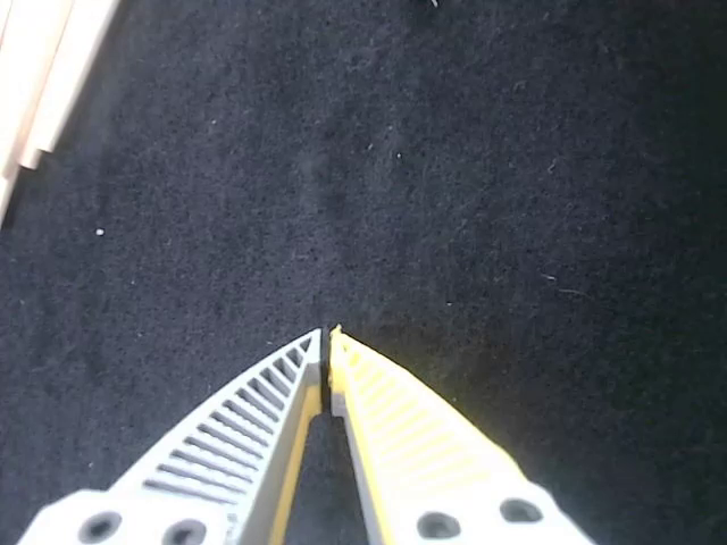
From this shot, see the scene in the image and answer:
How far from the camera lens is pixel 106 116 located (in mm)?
155

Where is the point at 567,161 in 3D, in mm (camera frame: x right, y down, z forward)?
(57, -27, 136)

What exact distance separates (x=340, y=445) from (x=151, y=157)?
3.86 inches

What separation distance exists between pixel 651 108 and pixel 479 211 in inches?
2.00

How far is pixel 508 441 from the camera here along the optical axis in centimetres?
13.3

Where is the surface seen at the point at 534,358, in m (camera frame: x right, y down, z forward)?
(0.047, 0.024, 0.133)

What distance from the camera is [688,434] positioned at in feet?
0.417

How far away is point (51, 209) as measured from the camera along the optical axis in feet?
0.510

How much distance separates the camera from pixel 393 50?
14.4cm

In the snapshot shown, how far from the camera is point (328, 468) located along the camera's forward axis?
0.136m

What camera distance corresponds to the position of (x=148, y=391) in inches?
5.77

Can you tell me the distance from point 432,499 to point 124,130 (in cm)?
13.4

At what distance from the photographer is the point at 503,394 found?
133 mm

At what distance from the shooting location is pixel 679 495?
0.126 m

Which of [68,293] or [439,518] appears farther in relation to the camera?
[68,293]

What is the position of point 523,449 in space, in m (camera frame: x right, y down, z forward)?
(0.044, 0.047, 0.132)

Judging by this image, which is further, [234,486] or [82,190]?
[82,190]

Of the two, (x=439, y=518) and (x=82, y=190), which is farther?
(x=82, y=190)

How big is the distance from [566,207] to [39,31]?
0.531 ft

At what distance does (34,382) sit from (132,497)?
0.316ft

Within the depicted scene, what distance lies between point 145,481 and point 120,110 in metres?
0.114
